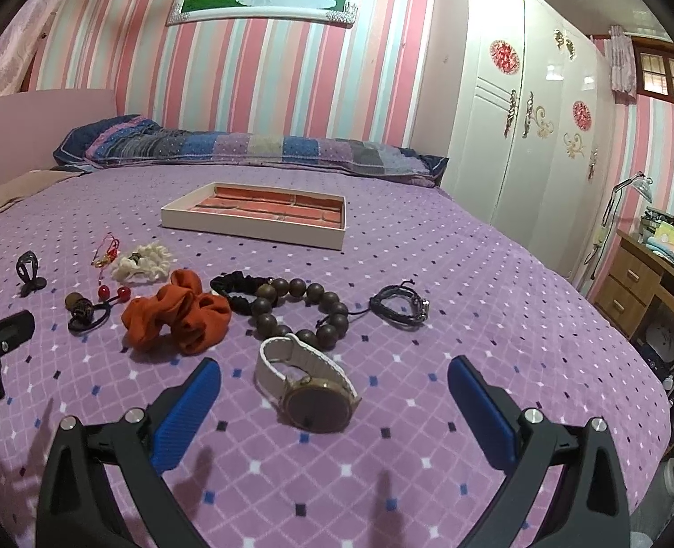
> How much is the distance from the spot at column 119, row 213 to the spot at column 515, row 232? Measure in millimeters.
As the crow flies, the spot at column 119, row 213 to the spot at column 515, row 232 is 1911 millimeters.
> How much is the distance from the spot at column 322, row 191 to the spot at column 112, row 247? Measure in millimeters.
As the crow flies, the spot at column 322, row 191 to the spot at column 112, row 247 is 628 millimeters.
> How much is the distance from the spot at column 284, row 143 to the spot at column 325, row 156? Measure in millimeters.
As the crow flies, the spot at column 284, row 143 to the spot at column 325, row 156 is 203 millimeters.
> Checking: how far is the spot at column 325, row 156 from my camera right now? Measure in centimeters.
The estimated depth of the spot at column 325, row 156 from the camera is 119.7 centimeters.
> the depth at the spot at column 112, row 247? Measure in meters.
Seen from the camera, the spot at column 112, row 247 lies at a depth of 0.327 meters.
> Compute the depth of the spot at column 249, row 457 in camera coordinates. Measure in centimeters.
In this image, the depth of the spot at column 249, row 457 is roughly 13.3 centimeters.
